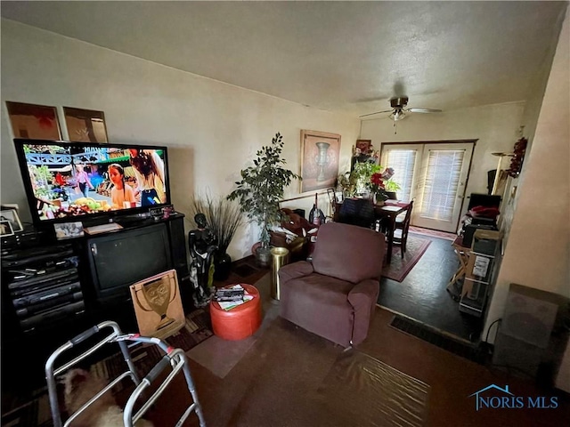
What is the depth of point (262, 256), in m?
3.36
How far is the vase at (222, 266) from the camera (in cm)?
291.4
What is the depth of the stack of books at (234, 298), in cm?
204.7
